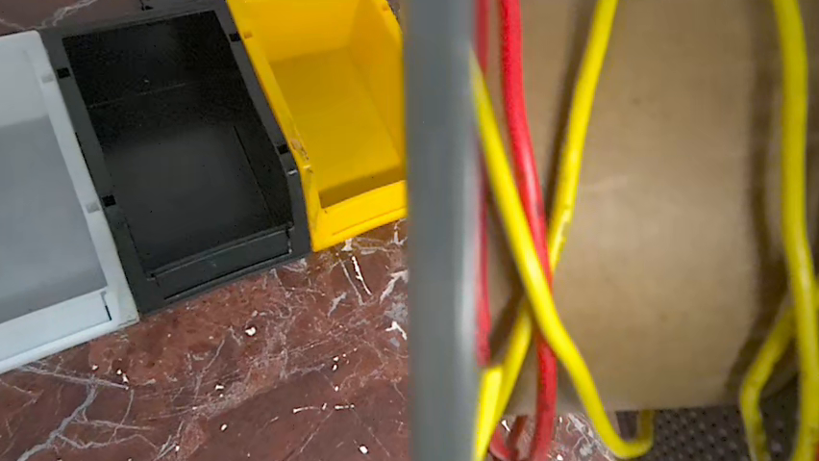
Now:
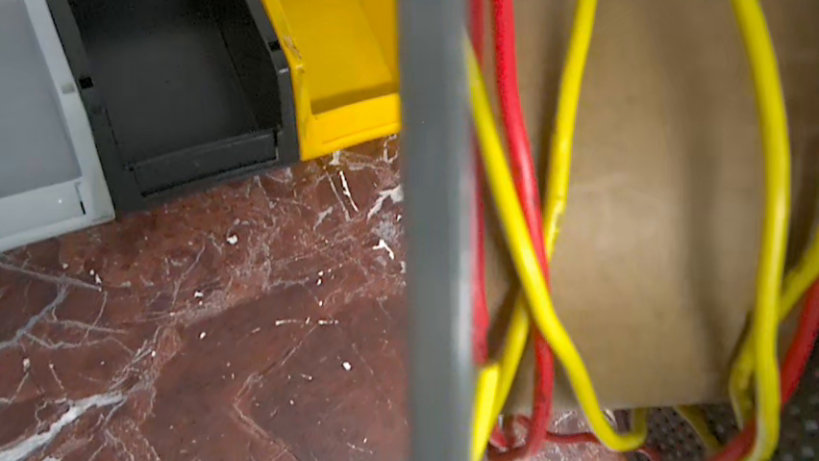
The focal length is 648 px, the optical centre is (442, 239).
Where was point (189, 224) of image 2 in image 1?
[210, 319]
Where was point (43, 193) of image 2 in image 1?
[72, 304]
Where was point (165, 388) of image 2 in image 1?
out of view
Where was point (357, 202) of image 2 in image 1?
[369, 286]
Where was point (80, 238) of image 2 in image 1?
[108, 340]
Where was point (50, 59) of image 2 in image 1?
[76, 180]
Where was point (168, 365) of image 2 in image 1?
[191, 458]
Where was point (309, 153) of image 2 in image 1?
[320, 244]
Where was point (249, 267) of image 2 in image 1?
[267, 356]
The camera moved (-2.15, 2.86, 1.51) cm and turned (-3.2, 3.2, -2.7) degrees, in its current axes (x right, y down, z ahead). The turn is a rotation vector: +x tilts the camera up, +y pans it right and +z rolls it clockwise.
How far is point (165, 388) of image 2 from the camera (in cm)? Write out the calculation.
In image 1: out of view, so can't triangulate
Estimated depth ~ 40.7 cm
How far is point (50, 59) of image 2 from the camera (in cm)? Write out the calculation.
In image 1: (76, 180)
Lens distortion: small, but non-square pixels can throw off triangulation
Estimated depth ~ 36.4 cm
